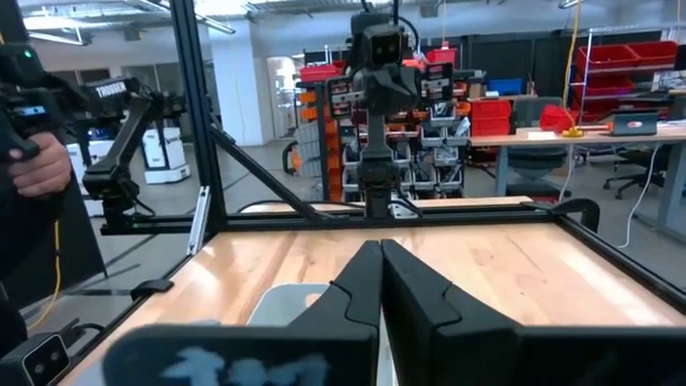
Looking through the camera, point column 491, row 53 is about 3.56 meters away.
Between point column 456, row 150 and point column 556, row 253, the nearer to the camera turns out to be point column 556, row 253.
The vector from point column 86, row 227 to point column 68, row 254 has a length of 0.20 meters.
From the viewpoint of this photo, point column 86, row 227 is 2.29 meters away.
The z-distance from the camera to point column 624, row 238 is 2.39 meters.
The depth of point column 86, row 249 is 2.29 meters.
